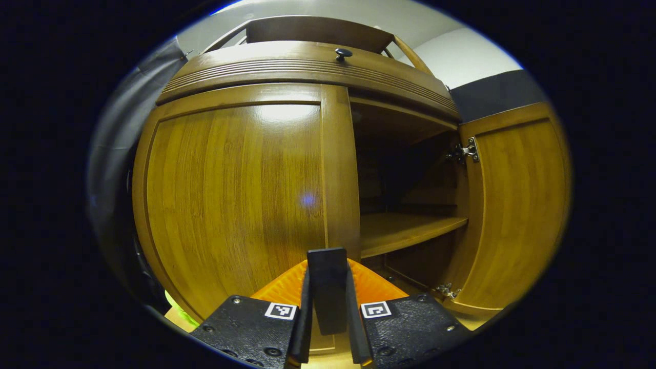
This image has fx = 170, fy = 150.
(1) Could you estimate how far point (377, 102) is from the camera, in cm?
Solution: 18.8cm
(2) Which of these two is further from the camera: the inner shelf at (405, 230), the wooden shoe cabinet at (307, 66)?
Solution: the inner shelf
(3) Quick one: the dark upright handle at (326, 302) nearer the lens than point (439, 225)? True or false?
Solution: true
